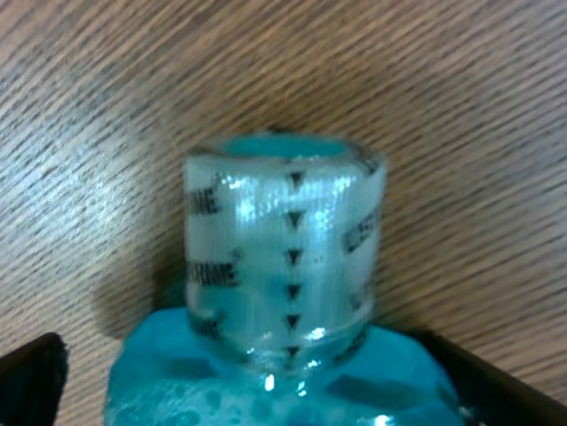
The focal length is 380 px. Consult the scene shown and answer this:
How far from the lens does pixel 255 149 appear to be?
0.072m

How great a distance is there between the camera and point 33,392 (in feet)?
0.249

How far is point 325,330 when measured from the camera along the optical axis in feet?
0.241

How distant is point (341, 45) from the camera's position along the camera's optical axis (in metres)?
0.077

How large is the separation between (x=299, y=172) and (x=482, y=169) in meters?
0.045

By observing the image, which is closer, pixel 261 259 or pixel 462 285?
pixel 261 259

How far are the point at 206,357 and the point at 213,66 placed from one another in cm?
6.0

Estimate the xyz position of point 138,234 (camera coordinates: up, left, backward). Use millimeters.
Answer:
(-6, 37, -93)

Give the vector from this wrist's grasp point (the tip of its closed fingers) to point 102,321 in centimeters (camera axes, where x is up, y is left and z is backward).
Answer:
(0.4, 4.1, -0.9)

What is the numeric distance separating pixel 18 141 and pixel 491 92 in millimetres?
106

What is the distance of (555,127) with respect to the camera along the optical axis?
0.082 metres

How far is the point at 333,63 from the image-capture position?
0.257 ft

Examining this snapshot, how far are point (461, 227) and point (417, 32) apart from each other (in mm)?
42

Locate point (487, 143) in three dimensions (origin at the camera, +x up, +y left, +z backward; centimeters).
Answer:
(1.4, -4.2, -8.3)

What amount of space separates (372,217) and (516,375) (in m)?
0.065

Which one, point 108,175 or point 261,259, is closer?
point 261,259

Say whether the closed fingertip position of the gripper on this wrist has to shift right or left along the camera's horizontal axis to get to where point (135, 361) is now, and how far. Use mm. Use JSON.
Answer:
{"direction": "left", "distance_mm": 22}

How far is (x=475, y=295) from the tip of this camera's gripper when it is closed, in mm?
57

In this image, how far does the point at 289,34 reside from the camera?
77mm

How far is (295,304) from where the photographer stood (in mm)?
70

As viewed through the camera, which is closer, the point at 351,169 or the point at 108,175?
the point at 351,169

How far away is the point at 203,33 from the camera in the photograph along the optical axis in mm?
77

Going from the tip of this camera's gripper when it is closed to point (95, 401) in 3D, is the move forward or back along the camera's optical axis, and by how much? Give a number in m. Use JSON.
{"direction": "forward", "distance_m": 0.019}

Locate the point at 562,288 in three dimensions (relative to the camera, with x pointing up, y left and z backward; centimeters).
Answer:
(-1.7, -6.3, -9.4)
